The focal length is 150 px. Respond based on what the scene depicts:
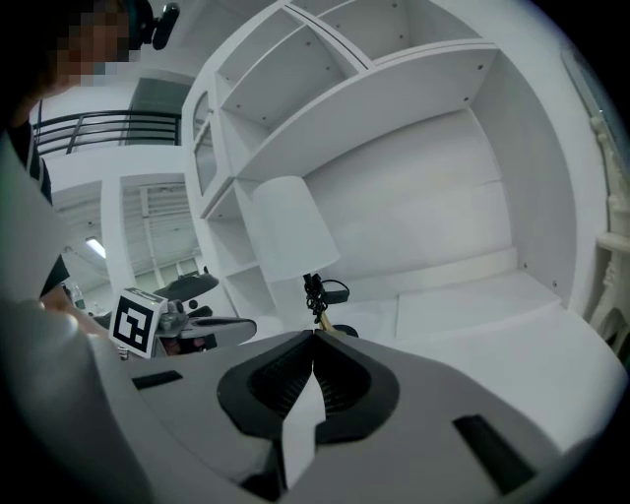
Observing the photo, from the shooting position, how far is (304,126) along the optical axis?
0.260 metres

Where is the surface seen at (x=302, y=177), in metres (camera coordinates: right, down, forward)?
(-0.049, -0.287, 0.532)

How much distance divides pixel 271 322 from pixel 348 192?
55.8 cm

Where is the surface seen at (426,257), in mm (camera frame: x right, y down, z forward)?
(333, 13, 387)

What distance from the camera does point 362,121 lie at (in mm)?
279

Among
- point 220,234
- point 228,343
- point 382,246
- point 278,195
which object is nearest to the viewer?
point 228,343

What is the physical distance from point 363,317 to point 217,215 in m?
0.637

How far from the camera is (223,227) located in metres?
0.565

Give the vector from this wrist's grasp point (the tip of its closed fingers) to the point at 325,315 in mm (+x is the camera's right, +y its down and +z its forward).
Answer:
(28, 81, 199)

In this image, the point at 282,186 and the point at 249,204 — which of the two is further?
the point at 249,204

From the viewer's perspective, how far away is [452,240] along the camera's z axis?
338 mm

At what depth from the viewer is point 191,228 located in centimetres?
317.5

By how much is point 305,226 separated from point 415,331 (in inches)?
12.23

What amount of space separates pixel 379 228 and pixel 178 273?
6.177 m

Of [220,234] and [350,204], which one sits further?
[220,234]

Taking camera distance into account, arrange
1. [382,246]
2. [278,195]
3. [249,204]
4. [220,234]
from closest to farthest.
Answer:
[278,195] → [249,204] → [382,246] → [220,234]

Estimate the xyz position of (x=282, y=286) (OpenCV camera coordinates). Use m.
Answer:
(-0.099, 0.100, 0.425)

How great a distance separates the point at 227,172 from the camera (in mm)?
350

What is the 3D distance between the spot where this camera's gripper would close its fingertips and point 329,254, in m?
0.151

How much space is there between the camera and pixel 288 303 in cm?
43.1

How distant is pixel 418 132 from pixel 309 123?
322 mm

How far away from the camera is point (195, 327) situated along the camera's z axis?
0.531 feet

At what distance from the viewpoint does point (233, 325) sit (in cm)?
18.4

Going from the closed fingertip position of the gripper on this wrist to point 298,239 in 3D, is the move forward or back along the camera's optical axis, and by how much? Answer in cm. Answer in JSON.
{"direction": "forward", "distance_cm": 12.8}

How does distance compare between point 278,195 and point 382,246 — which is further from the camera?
point 382,246

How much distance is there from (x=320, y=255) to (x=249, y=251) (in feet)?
1.696

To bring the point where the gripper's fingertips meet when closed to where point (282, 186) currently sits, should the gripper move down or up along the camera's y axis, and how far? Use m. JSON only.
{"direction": "up", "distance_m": 0.167}
